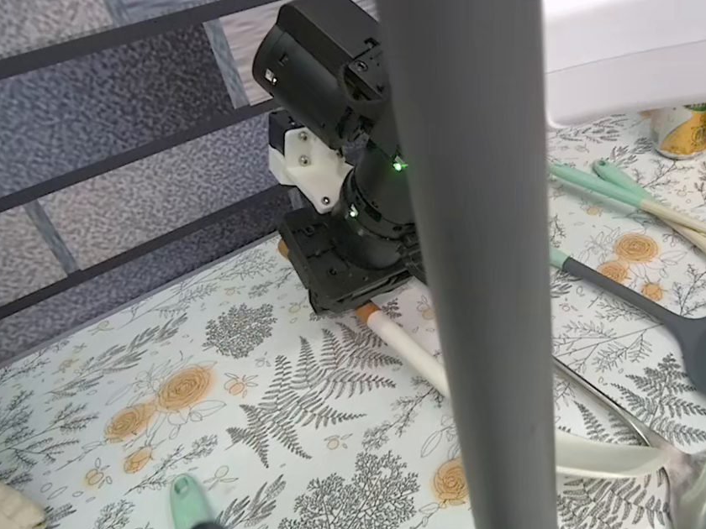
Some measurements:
The spot at 529,259 has a depth from the camera of 2.9 in.
The spot at 528,201 has a depth from the camera of 2.7 in.
The camera is separated from the spot at 329,483 by 15.4 in.
Depth-wise, the spot at 210,145 exceeds the spot at 629,507 by 11.1 in.
Looking through the camera, the spot at 174,155 is about 23.1 in away.
